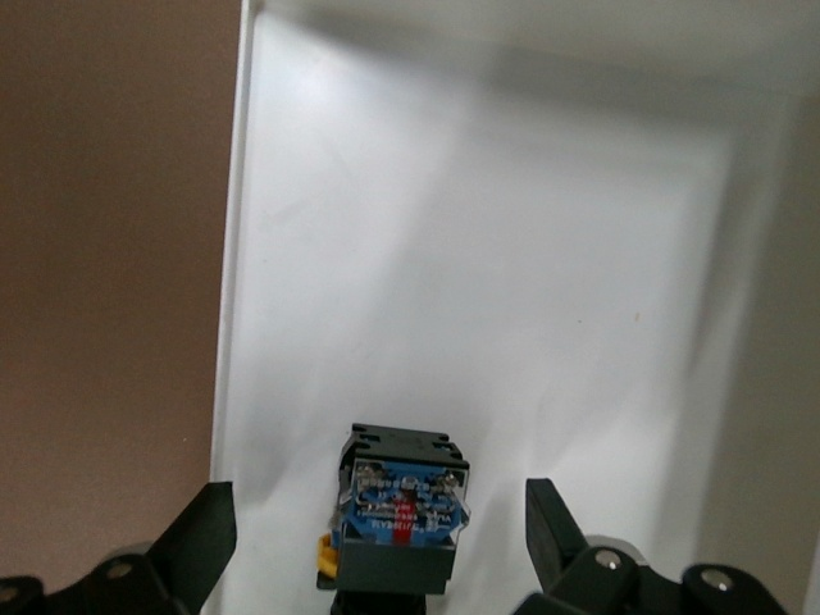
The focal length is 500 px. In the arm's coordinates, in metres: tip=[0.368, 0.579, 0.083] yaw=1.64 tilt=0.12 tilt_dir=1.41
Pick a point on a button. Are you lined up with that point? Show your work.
Button: pixel (400, 514)
Where the gripper would land: (380, 489)
Gap right in the image ≈ 0.004 m
Gap up in the image ≈ 0.007 m (measured in the arm's xy plane; from this camera angle, the point appears below the landing spot)
Image right, in the arm's axes = (cos(yaw), sin(yaw)) = (cos(1.64), sin(1.64)) = (-0.069, 0.998)
Image up, in the arm's axes = (-sin(yaw), cos(yaw)) = (-0.998, -0.069)
Move = gap right × image right + gap up × image up = 0.004 × (-0.069, 0.998) + 0.007 × (-0.998, -0.069) = (-0.007, 0.004) m
New position = tip + move = (0.368, 0.579) + (-0.007, 0.004) = (0.361, 0.583) m
Distance to move = √((-0.007)² + 0.004²) = 0.008 m
Lined up (within 0.02 m)? 0.008 < 0.02, so yes
